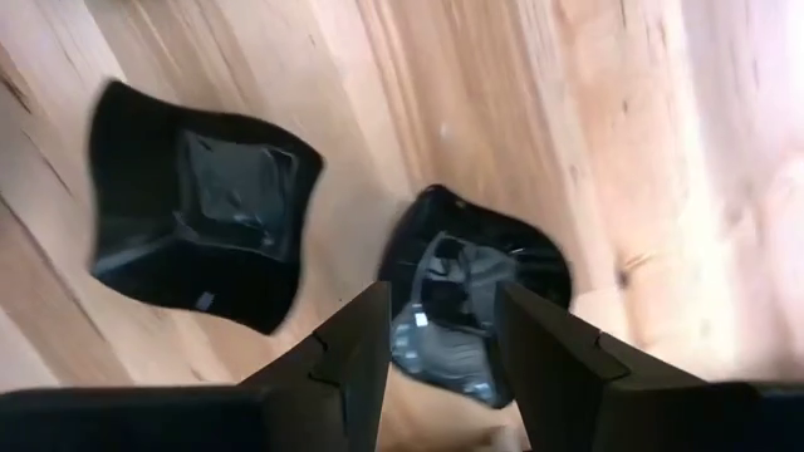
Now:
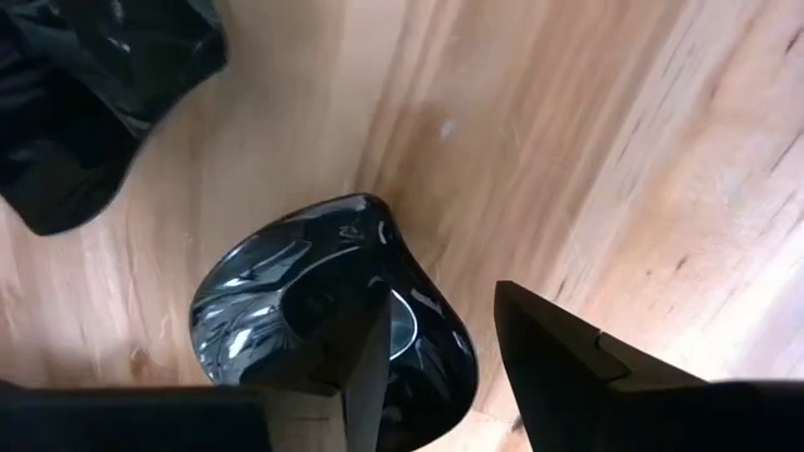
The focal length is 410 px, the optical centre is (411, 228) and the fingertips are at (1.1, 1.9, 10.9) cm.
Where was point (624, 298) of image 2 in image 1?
[612, 150]
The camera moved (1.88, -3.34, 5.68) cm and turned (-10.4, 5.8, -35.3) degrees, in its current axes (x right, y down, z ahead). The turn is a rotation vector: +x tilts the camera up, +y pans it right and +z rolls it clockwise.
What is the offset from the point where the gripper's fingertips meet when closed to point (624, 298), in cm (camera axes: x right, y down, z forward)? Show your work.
Match in image 1: (612, 150)
Lens distortion: small
With the camera's turn undone = (612, 150) rotated by (10.4, -5.8, 35.3) degrees = (598, 198)
Shift in y = 198 - 298 = -100 px
Pixels from centre = 198 - 228 = -30 px
Depth = (focal length * move down - pixels from centre * move ahead) / shift = (410 * (-3.34) - (-30) * 5.68) / (-100) = (-1369.4 - (-170.4)) / (-100) = -1199 / (-100) = 12.0 cm
Right of the camera = (x - centre x) * depth / focal length = (624 - 411) * 12.0 / 410 = 6.2 cm
Down from the camera = (y - centre y) * depth / focal length = (298 - 228) * 12.0 / 410 = 2.0 cm
Offset = (right, down, depth) - fingertips = (6.2, 2.0, 12.0) - (1.1, 1.9, 10.9) = (5.1, 0.1, 1.1) cm
Would the fingertips close on that exact spot? no
